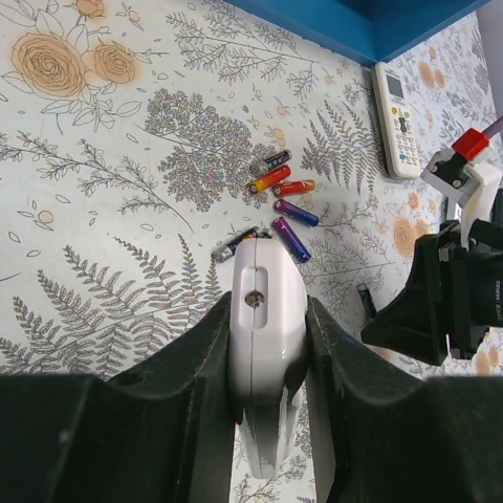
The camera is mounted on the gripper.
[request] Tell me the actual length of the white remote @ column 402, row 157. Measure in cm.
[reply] 13.1 cm
